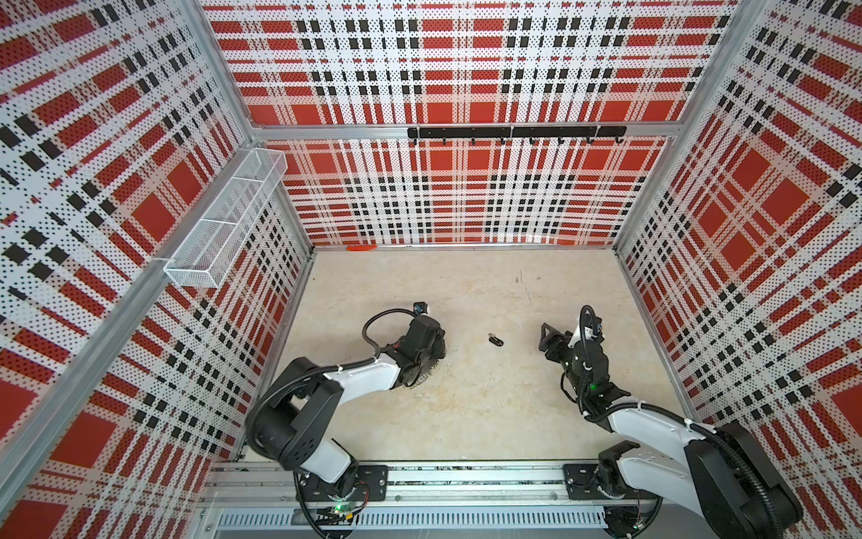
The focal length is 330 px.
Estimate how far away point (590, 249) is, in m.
1.272
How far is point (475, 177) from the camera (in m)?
1.076
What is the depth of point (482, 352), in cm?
97.1
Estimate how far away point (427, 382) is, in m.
0.905
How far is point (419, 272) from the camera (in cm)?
116.3
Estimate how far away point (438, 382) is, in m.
0.907
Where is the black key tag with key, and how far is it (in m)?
(493, 338), 0.989 m
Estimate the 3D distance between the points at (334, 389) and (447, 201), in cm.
82.3
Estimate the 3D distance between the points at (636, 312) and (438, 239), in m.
0.737
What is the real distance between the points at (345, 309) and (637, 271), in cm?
102.8
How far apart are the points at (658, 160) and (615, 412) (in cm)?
80.0
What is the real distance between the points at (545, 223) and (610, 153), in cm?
31.7
